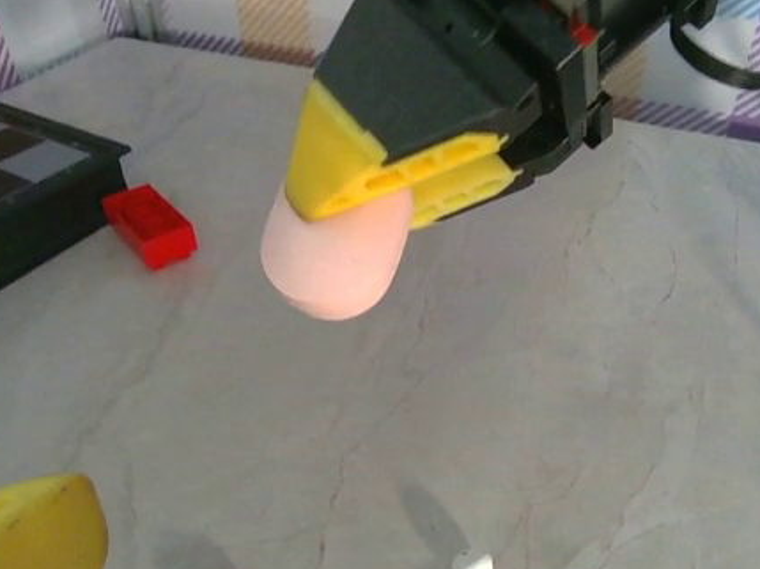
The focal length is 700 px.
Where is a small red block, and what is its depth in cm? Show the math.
Position in the image: (151, 227)
Opposite edges: (128, 245), (170, 204)
Span in pixels = sqrt((170 - 128)**2 + (245 - 204)**2) = 59 px
Physical span ~ 3.6 cm
Distance from the camera = focal length * physical span / span in pixels = 700 * 3.6 / 59 = 42.7 cm
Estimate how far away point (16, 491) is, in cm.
8.2
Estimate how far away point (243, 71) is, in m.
0.67
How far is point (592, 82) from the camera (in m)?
0.20
